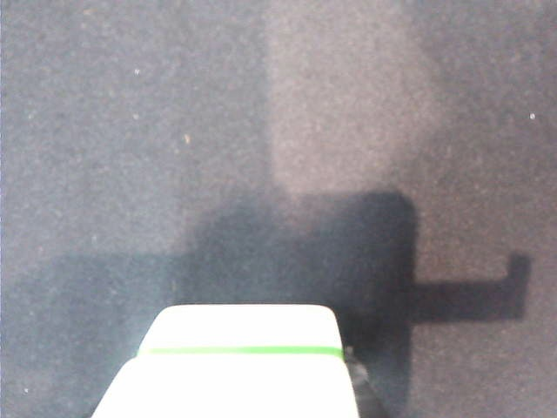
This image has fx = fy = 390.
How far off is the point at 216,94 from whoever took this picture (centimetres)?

About 9.2 cm

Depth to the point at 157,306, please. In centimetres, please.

About 10.1 cm

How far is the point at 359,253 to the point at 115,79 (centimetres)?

About 7.1 cm

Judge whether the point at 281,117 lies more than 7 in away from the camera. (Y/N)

N

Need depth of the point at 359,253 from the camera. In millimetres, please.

About 100 mm

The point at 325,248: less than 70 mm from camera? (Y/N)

N

